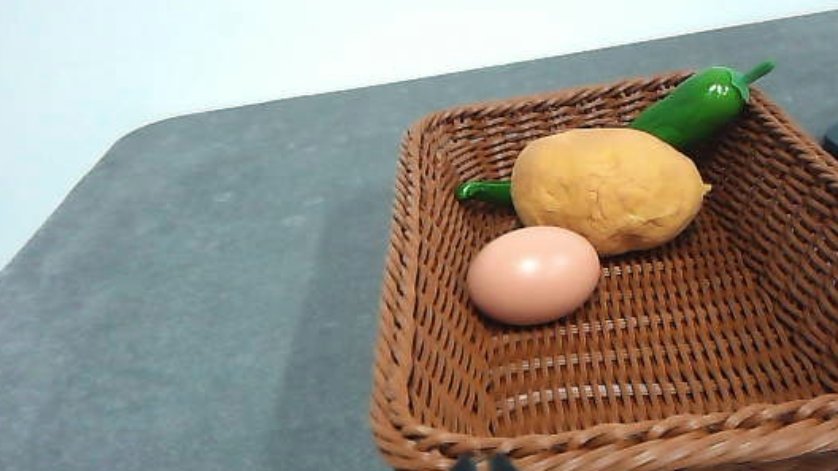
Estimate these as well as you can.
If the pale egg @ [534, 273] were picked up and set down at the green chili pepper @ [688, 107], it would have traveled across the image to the right.
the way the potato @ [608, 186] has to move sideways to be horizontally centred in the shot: left.
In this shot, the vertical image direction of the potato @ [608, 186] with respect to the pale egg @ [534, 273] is up.
